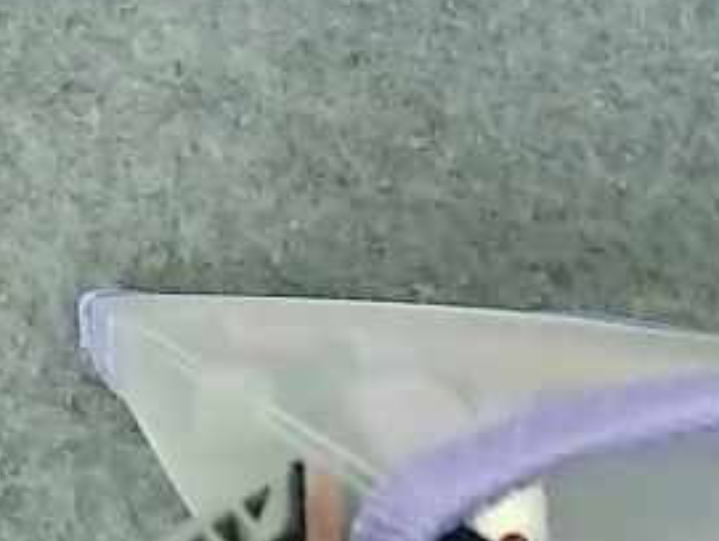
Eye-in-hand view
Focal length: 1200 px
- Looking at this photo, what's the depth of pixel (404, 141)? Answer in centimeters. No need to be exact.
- Roughly 34 cm
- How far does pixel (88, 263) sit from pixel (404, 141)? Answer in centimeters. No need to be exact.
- Roughly 10 cm
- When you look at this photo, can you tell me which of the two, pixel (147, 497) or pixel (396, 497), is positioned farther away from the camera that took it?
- Pixel (147, 497)
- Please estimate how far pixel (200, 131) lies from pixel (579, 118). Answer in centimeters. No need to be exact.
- Roughly 12 cm
